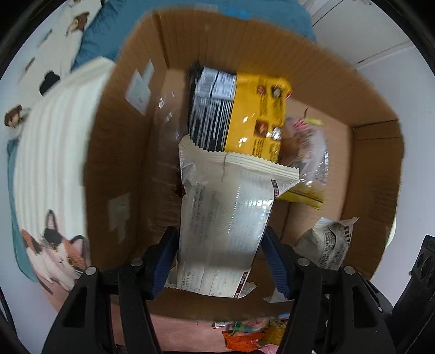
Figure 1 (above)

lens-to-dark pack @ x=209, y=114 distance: 14.7 centimeters
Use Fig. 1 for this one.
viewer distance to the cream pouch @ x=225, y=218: 8.7 centimeters
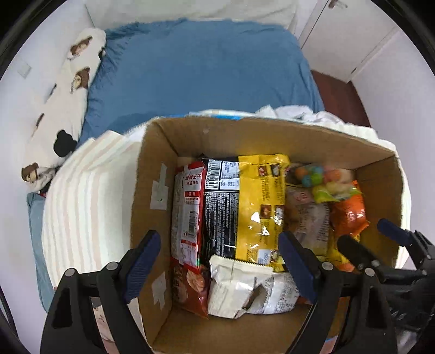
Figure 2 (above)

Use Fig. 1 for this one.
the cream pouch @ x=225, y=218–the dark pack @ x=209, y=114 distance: 10.4 centimeters
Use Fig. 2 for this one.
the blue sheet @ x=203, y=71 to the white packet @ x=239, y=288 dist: 81.0 centimeters
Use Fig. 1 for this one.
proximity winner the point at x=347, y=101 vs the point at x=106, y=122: the point at x=106, y=122
